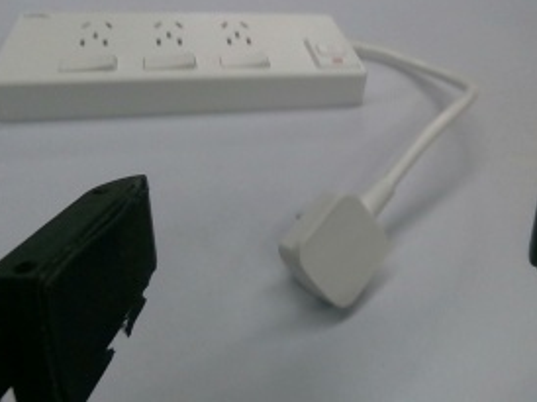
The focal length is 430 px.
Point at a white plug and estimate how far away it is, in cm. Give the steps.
Pixel: (334, 250)
Opposite edges: (302, 214), (367, 279)
Apparent size = √((367 - 302)² + (279 - 214)²) = 92 px
Actual size ≈ 3.7 cm
Distance from the camera = focal length × actual size / apparent size = 430 × 3.7 / 92 = 17.3 cm
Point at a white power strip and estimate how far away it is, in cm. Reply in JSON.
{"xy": [85, 63], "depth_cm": 23.5}
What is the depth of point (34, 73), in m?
0.23
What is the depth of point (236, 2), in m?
0.38
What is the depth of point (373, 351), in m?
0.16
